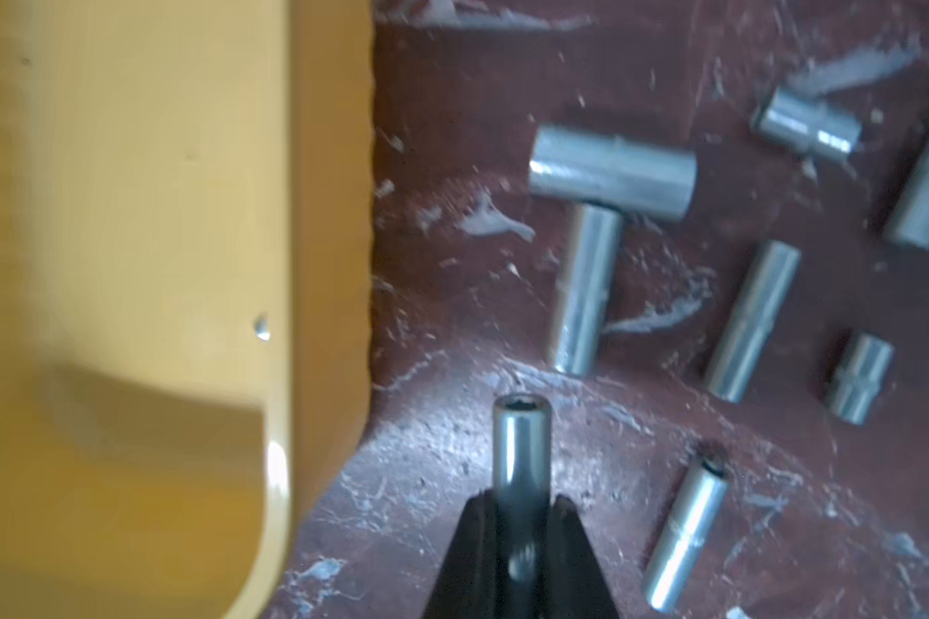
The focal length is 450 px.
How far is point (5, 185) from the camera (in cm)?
16.8
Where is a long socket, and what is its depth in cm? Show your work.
Position in the image: (735, 358)
Edges: (718, 397), (785, 243)
Apparent size = √((785 − 718)² + (397 − 243)²) = 168 px
Actual size ≈ 4.7 cm
Distance = focal length × actual size ÷ apparent size = 450 × 4.7 ÷ 168 = 12.6 cm
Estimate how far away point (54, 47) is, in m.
0.17
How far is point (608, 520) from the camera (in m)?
0.16
